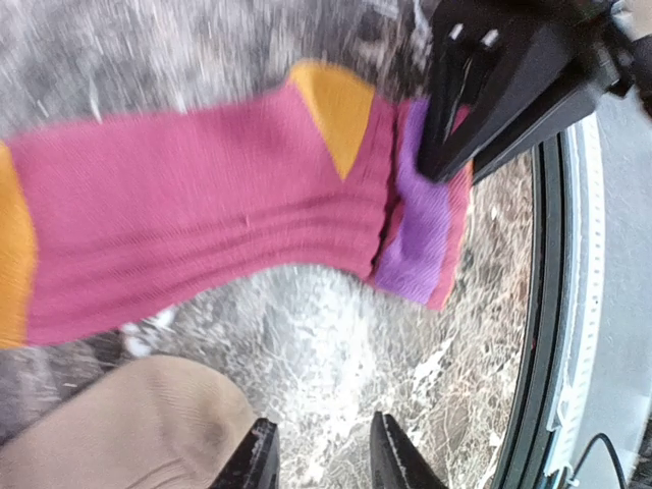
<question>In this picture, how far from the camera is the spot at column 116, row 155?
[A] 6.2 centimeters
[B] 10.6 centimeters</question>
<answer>B</answer>
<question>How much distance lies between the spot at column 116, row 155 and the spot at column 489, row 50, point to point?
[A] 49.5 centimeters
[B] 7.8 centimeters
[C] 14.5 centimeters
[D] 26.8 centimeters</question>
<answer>C</answer>
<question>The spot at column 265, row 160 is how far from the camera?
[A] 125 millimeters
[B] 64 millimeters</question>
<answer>A</answer>
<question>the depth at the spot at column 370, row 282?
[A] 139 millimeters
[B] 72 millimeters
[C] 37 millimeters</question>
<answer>A</answer>
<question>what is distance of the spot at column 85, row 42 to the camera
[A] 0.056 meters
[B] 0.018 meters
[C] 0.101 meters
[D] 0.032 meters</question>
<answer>C</answer>
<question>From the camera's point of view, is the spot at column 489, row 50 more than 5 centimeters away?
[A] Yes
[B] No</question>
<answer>A</answer>
